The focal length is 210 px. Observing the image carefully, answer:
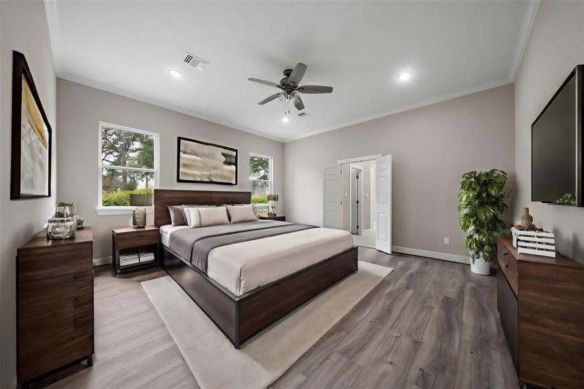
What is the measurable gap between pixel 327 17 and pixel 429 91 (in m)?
2.51

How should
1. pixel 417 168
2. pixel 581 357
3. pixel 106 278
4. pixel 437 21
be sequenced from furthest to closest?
pixel 417 168, pixel 106 278, pixel 437 21, pixel 581 357

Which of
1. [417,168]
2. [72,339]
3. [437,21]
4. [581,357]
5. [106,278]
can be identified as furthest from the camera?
[417,168]

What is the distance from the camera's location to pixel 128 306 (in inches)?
91.9

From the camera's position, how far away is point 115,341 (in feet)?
5.85

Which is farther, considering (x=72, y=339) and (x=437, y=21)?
(x=437, y=21)

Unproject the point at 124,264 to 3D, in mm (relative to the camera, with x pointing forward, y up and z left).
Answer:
(3197, -1046, 2510)

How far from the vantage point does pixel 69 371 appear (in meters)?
1.47

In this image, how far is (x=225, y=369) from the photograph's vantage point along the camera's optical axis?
59.1 inches

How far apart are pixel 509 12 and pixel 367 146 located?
2.92 metres

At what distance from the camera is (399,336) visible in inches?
73.2

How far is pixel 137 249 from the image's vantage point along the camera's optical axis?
3701mm

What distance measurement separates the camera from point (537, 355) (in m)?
1.29

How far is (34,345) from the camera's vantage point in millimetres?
1311

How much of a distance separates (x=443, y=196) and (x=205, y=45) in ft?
14.6

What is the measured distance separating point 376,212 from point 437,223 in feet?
3.61

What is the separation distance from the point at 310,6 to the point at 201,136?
3.51m

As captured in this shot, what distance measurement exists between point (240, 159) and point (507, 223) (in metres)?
5.38

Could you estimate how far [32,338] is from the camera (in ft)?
4.28

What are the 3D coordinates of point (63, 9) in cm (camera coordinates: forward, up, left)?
(210, 183, 225)

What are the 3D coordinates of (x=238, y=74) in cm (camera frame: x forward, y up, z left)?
(319, 179, 80)

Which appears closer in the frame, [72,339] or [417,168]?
[72,339]

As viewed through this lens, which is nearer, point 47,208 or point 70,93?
point 47,208
